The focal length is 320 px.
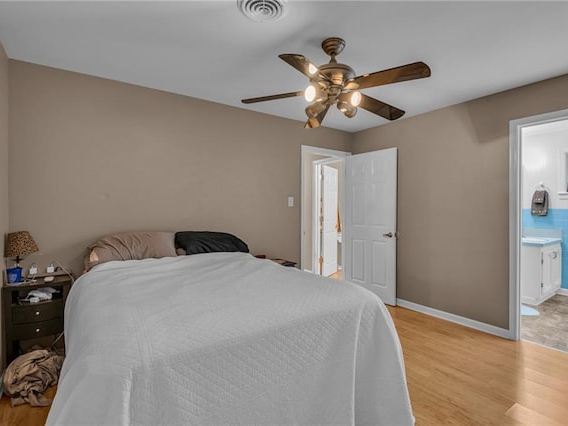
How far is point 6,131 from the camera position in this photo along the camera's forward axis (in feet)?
8.37

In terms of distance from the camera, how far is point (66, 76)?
2.86 meters

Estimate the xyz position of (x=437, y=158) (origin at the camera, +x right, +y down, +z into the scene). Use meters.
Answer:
(1.81, -0.64, 3.77)

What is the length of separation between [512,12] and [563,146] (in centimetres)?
381

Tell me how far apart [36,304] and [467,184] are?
4119 mm

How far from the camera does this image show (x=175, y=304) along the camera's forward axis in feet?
5.19

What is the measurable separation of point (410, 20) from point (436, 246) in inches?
102

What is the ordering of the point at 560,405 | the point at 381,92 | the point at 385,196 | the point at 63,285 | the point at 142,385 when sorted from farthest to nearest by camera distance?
1. the point at 385,196
2. the point at 381,92
3. the point at 63,285
4. the point at 560,405
5. the point at 142,385

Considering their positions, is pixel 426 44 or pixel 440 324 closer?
pixel 426 44

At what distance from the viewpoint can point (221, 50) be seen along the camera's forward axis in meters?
2.47

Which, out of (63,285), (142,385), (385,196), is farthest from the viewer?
(385,196)

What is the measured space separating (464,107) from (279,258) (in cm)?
275

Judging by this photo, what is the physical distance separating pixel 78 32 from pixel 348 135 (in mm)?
3543

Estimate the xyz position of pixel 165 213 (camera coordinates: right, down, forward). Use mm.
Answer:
(-1202, 6, 3315)

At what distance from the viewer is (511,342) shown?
9.97ft

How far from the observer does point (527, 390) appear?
223 centimetres

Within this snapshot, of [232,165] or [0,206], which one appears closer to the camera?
[0,206]

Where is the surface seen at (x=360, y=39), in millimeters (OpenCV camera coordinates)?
(540, -1219, 2263)

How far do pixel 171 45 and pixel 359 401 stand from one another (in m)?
2.66

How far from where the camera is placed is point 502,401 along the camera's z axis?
2.10 m

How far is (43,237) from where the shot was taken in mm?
2739

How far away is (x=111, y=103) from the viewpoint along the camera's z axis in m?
3.06

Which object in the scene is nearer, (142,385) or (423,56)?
(142,385)
